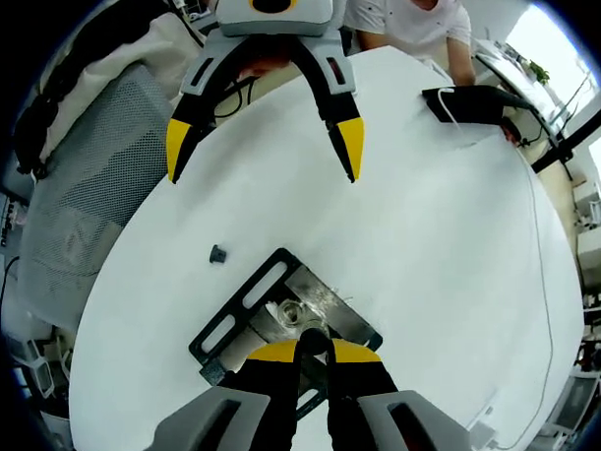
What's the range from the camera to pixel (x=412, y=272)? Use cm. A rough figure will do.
approximately 19 cm
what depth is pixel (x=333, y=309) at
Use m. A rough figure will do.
approximately 0.14 m
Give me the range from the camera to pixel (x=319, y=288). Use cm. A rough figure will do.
approximately 15 cm
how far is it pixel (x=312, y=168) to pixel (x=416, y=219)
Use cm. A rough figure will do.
approximately 13 cm
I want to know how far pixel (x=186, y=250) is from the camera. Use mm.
approximately 201 mm
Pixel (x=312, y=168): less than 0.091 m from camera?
no
